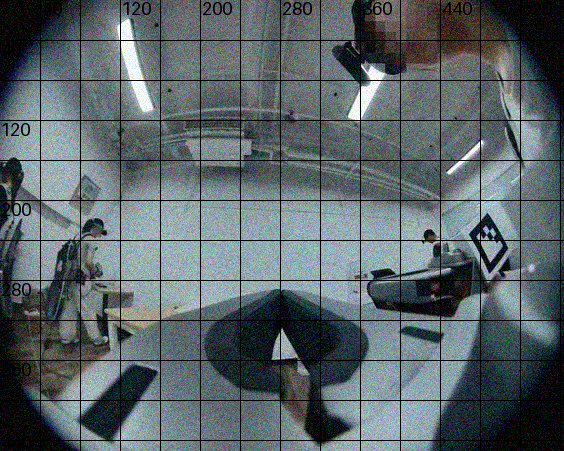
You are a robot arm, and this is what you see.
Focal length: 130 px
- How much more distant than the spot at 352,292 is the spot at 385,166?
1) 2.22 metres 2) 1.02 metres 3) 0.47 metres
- 2) 1.02 metres
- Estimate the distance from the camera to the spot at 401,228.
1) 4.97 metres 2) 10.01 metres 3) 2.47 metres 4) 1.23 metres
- 3) 2.47 metres
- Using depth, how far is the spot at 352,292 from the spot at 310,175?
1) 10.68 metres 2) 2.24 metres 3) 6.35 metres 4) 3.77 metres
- 2) 2.24 metres
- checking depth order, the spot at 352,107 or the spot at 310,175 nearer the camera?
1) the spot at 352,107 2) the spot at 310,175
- 1) the spot at 352,107
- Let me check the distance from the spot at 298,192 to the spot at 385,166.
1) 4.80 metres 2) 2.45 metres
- 2) 2.45 metres
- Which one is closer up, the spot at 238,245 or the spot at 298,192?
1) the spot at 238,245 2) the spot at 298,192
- 1) the spot at 238,245
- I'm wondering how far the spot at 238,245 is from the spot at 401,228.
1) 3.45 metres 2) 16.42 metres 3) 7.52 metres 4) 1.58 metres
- 1) 3.45 metres
